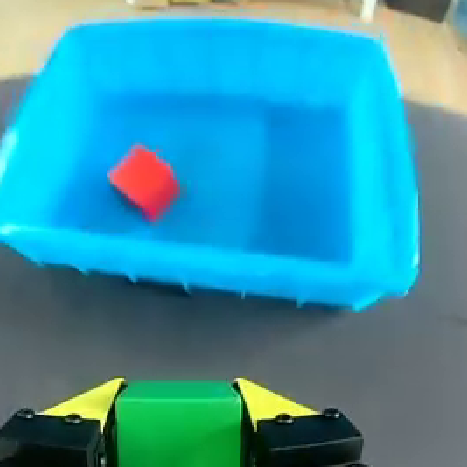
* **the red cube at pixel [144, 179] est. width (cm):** 4
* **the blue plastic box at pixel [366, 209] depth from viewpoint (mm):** 205
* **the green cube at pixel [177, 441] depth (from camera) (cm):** 9
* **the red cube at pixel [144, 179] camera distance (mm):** 217
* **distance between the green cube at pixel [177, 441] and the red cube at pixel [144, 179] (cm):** 16
